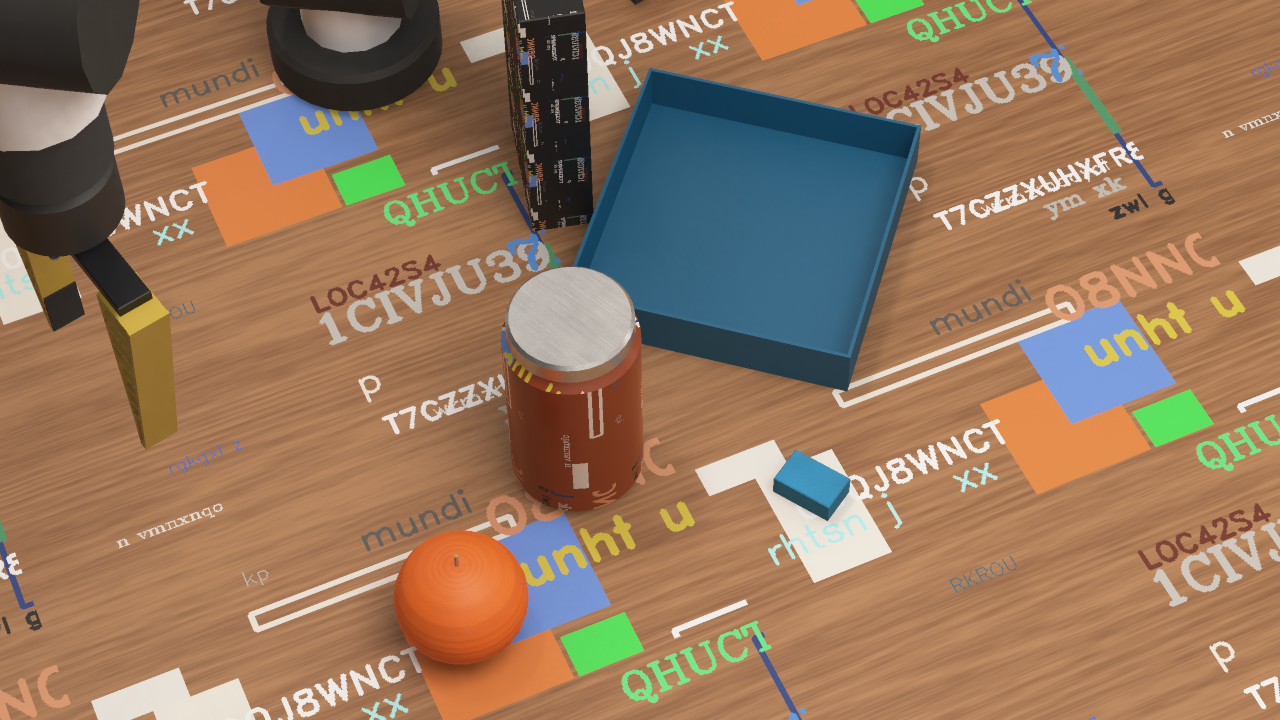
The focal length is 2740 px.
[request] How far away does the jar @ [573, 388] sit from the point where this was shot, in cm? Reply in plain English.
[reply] From the look of it, the jar @ [573, 388] is 152 cm from the camera.
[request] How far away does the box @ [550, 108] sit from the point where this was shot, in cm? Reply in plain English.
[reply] The distance between the lens and the box @ [550, 108] is 165 cm.
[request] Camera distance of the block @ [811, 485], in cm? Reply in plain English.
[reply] The camera sees the block @ [811, 485] at a depth of 161 cm.
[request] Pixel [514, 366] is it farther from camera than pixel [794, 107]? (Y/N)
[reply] N.
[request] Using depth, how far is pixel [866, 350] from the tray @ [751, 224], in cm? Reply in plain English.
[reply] Pixel [866, 350] and the tray @ [751, 224] sit about 12 cm from each other.
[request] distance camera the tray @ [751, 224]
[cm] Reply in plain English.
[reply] The distance from the camera to the tray @ [751, 224] is 174 cm.
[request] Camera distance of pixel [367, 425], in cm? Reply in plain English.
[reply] Pixel [367, 425] appears at a camera distance of 166 cm.
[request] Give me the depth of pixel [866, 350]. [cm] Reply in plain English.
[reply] Pixel [866, 350] has a depth from the camera of 169 cm.
